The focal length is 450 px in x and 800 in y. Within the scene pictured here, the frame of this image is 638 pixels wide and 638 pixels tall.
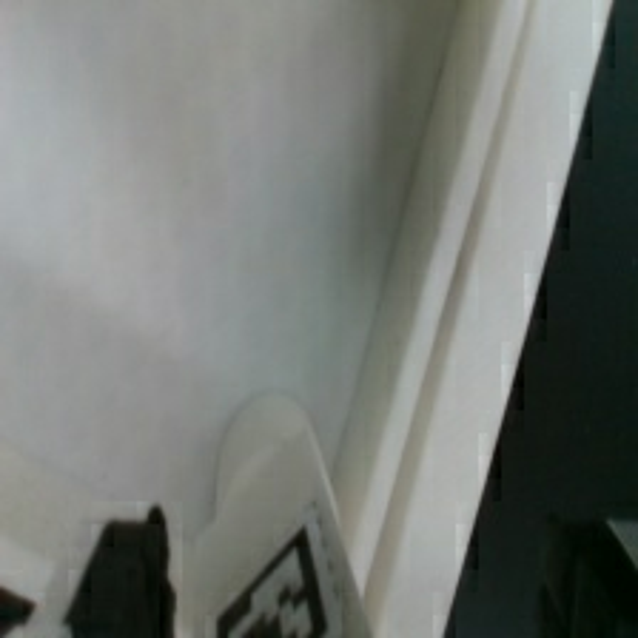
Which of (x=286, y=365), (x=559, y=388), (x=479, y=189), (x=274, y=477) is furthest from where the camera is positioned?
(x=559, y=388)

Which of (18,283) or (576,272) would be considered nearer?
(18,283)

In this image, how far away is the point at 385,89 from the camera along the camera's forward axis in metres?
0.134

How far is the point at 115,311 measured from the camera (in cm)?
12.7

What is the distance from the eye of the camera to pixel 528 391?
160mm

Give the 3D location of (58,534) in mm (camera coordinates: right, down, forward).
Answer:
(-76, 35, 129)

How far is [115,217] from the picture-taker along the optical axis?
0.408 feet

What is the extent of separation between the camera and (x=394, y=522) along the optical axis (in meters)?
0.125

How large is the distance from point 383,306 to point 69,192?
0.091 metres

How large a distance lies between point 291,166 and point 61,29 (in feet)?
0.205

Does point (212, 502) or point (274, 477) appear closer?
point (274, 477)

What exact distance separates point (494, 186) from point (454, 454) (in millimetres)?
42

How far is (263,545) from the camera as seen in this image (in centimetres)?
9.4

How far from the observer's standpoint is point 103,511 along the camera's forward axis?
5.29 inches

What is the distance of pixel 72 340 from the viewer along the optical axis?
0.126 m

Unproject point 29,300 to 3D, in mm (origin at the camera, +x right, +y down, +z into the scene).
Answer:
(-80, -2, 123)

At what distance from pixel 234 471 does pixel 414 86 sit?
8.5cm

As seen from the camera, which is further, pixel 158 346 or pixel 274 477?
pixel 158 346

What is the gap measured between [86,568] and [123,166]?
0.070 m

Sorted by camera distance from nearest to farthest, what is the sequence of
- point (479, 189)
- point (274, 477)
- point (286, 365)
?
point (274, 477) → point (479, 189) → point (286, 365)

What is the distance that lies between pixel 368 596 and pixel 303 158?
0.074 meters

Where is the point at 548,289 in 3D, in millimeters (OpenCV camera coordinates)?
(77, -5, 156)

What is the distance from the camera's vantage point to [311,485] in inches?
3.91
